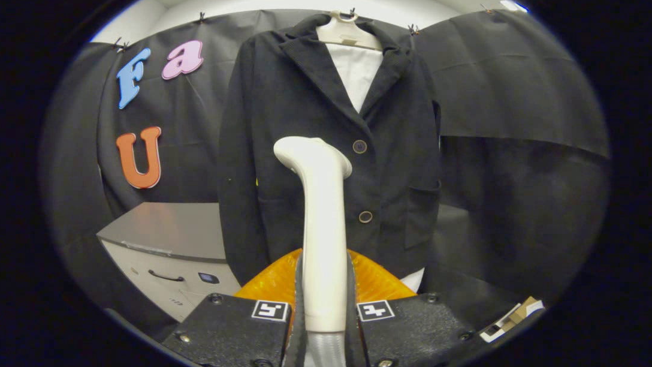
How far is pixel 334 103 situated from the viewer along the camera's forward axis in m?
0.266

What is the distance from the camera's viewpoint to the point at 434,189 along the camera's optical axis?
33.6cm

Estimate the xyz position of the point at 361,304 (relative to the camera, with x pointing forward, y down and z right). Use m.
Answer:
(0.067, 0.061, 0.015)

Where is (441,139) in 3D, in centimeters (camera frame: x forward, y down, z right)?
(83.8, -25.2, 59.3)

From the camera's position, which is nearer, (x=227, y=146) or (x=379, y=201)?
(x=227, y=146)

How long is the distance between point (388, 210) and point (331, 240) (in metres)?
0.238

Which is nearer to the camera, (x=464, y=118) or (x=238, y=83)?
(x=238, y=83)

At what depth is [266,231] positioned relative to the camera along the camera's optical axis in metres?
0.286

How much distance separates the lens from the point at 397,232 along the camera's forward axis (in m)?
0.343

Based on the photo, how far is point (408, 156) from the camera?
0.326 meters

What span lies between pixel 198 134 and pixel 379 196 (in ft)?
2.292

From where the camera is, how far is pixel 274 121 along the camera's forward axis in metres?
0.261

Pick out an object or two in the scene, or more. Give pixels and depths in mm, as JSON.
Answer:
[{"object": "steamer", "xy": [322, 225], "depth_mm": 125}, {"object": "jacket", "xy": [391, 168], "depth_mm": 320}]

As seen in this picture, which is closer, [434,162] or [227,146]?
[227,146]

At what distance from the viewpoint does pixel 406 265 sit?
358 millimetres

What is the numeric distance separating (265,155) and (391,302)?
0.256m

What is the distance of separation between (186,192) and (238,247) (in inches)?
22.82

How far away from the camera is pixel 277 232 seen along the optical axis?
11.18 inches
